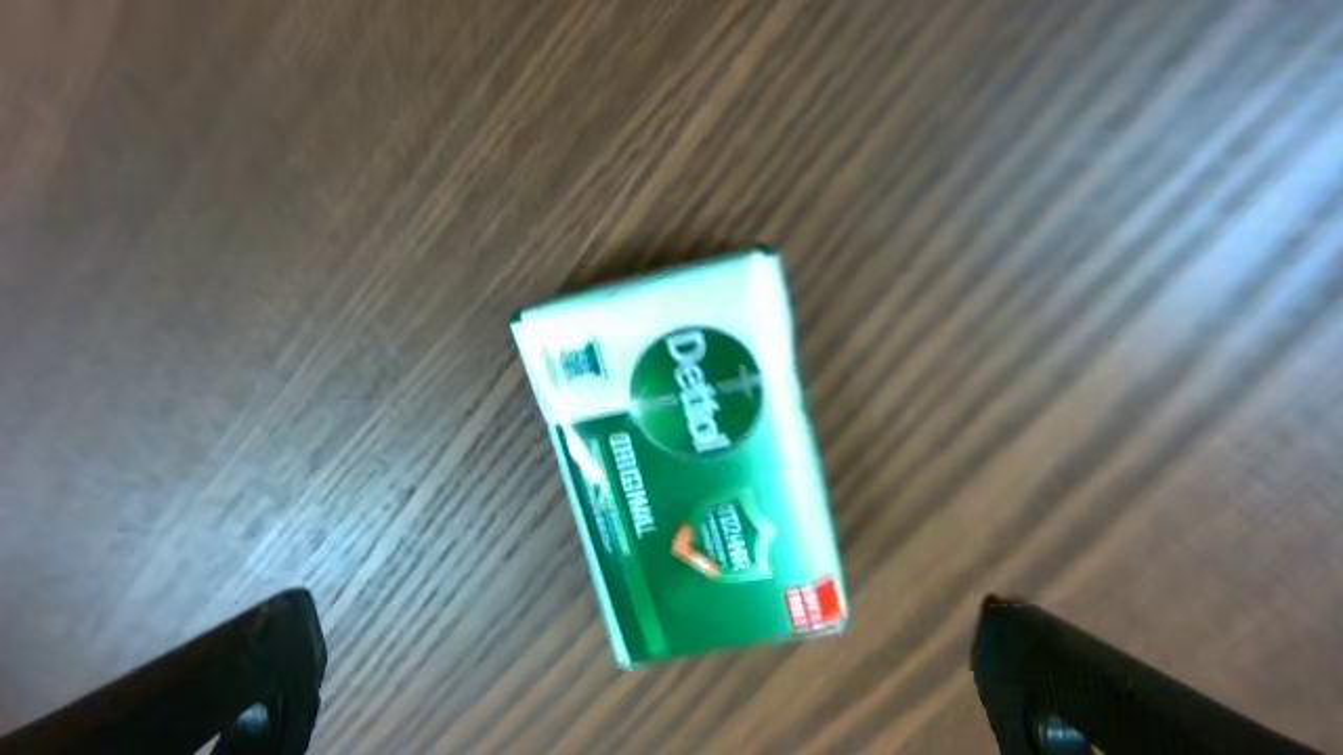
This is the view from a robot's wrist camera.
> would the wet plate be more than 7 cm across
I can't spot any wet plate.
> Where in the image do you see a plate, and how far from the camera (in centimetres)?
There isn't a plate in this view.
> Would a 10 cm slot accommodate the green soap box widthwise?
yes
